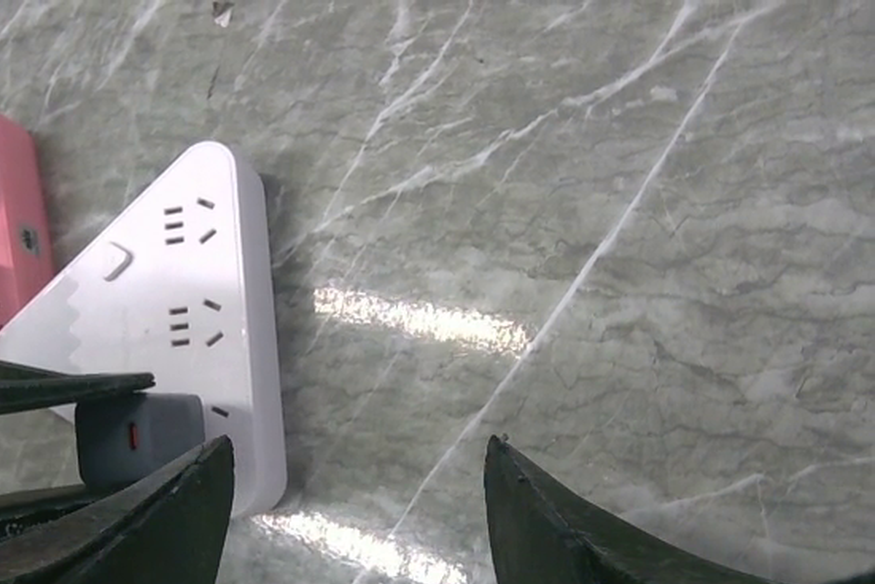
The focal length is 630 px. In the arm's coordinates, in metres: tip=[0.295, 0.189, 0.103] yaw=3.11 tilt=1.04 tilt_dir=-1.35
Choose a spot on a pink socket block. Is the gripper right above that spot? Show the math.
Pink socket block: pixel (0, 234)
Where the gripper would land: (465, 454)
Gap right in the image ≈ -0.215 m
Gap up in the image ≈ 0.104 m
Image right, in the arm's axes = (cos(yaw), sin(yaw)) = (cos(3.11), sin(3.11)) = (-1.000, 0.032)
Image up, in the arm's axes = (-sin(yaw), cos(yaw)) = (-0.032, -1.000)
Move = gap right × image right + gap up × image up = -0.215 × (-1.000, 0.032) + 0.104 × (-0.032, -1.000) = (0.212, -0.111) m
Target = tip + move = (0.295, 0.189) + (0.212, -0.111) = (0.507, 0.078) m
Distance to move = √(0.212² + (-0.111)²) = 0.239 m
Lined up (within 0.02 m)? 0.239 ≥ 0.02, so no
